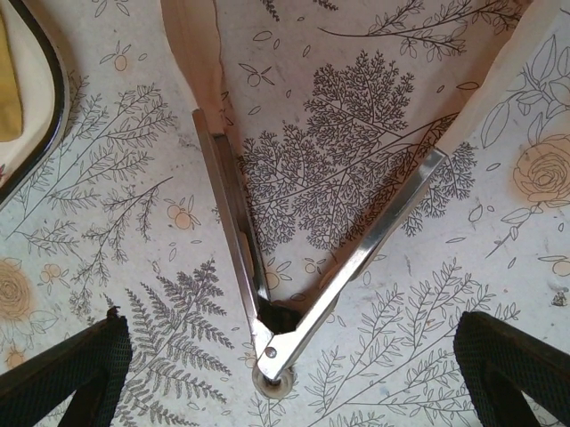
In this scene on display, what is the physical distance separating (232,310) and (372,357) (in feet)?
0.266

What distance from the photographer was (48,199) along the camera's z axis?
0.219m

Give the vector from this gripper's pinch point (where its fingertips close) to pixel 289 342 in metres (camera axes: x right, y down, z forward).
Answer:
(-0.001, 0.031, 0.077)

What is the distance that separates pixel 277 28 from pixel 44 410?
6.68 inches

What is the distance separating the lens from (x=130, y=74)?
191mm

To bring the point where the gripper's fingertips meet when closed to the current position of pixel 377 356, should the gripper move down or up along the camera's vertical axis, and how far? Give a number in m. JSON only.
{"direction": "down", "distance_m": 0.041}

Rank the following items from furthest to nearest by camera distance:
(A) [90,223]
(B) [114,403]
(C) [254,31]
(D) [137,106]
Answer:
(A) [90,223] → (D) [137,106] → (C) [254,31] → (B) [114,403]

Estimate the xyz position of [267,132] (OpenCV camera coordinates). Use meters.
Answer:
(-0.010, -0.043, 0.177)

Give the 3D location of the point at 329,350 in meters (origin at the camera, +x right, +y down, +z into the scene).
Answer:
(0.023, 0.073, 0.188)

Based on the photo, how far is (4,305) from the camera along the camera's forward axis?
0.244 meters

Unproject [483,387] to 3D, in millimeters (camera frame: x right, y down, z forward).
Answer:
(48, 42, 84)

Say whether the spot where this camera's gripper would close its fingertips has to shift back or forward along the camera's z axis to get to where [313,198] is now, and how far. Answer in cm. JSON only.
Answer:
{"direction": "forward", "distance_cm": 8.1}

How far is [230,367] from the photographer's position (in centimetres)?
20.5

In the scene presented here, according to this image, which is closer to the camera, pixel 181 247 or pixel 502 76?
pixel 502 76

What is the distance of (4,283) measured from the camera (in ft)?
0.788

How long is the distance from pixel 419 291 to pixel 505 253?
1.68 inches

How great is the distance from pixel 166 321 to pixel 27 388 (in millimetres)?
157

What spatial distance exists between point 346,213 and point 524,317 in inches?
3.78

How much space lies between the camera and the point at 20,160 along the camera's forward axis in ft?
0.701

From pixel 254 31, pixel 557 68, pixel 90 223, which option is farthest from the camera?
pixel 90 223

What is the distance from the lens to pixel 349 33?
160 millimetres

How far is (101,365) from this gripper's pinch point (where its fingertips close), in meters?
0.048

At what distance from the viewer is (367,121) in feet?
0.539

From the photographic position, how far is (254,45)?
0.172m

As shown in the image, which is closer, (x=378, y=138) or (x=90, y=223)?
(x=378, y=138)

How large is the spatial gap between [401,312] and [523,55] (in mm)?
127

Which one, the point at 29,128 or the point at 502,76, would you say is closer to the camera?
the point at 502,76
